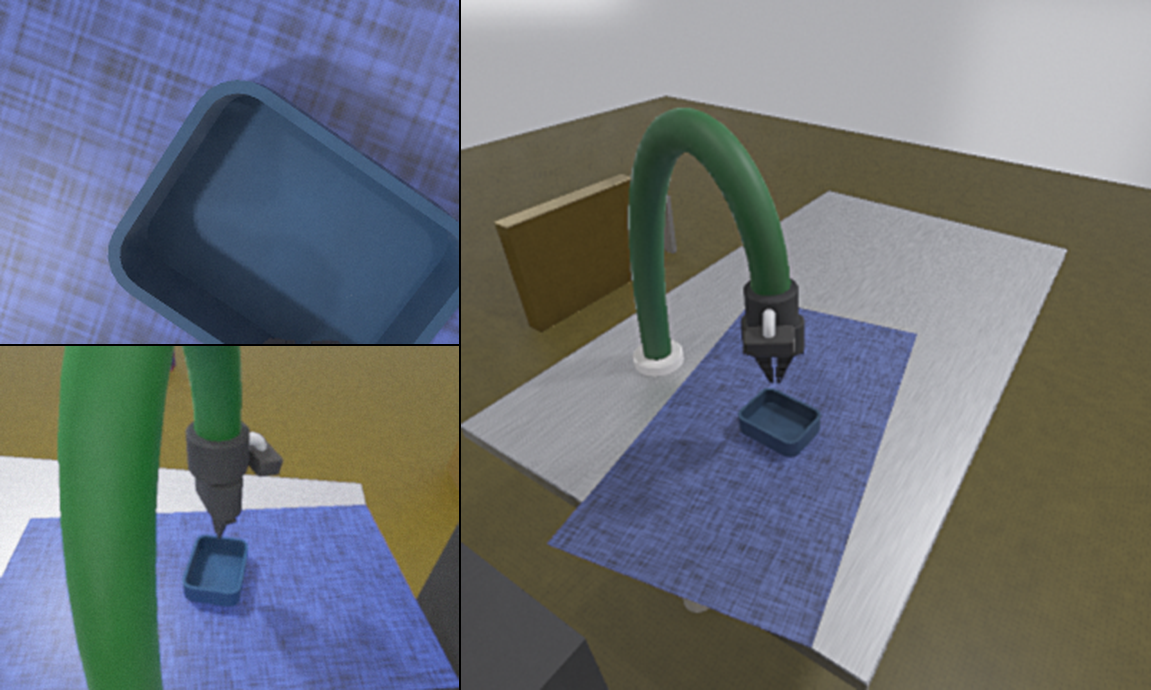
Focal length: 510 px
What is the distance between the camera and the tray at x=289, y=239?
about 21 cm
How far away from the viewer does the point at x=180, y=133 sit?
about 18 cm
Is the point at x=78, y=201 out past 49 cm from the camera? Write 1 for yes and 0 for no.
0
